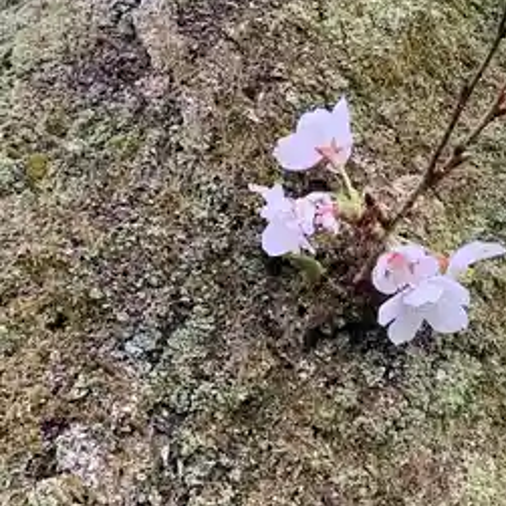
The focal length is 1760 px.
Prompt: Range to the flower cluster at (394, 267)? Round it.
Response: 62 cm.

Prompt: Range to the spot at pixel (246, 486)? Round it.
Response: 61 cm.

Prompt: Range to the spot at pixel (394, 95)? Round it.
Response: 68 cm.

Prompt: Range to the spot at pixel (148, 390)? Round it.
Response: 62 cm.

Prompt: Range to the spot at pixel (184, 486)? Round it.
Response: 61 cm.

